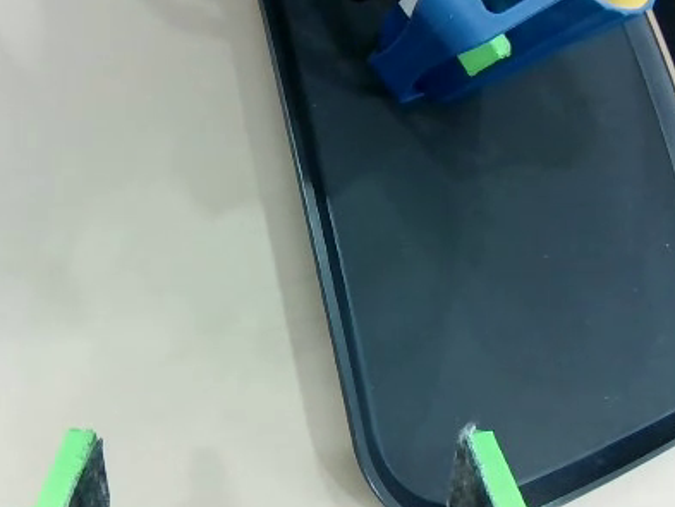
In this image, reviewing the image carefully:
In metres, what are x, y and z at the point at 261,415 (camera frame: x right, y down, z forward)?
(-0.029, 0.064, 0.237)

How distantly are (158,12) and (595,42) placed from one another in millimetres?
258

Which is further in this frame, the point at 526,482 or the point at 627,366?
the point at 627,366

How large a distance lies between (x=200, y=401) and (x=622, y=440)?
221 mm

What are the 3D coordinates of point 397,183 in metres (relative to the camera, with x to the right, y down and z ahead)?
(0.027, -0.032, 0.276)

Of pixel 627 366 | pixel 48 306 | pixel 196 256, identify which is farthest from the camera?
pixel 627 366

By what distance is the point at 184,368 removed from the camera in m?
0.230

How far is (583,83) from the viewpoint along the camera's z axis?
33.4 cm

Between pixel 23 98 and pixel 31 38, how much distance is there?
30 millimetres

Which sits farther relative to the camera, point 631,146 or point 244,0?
point 631,146

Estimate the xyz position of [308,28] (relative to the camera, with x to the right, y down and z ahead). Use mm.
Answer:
(-12, -105, 277)

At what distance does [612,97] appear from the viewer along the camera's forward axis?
341 millimetres

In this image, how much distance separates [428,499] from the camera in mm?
252

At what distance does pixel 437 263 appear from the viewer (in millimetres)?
275

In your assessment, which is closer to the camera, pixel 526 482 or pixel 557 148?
pixel 526 482

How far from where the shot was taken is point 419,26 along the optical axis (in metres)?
0.202

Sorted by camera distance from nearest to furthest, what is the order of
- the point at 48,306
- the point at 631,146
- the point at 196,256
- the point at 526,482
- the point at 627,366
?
the point at 48,306, the point at 196,256, the point at 526,482, the point at 627,366, the point at 631,146

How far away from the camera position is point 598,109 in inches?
13.16

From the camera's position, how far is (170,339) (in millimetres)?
230

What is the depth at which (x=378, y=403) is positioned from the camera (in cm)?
25.3

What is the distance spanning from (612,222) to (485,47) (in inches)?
6.55

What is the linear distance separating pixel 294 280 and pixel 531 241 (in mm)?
124

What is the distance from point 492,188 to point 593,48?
0.135 m
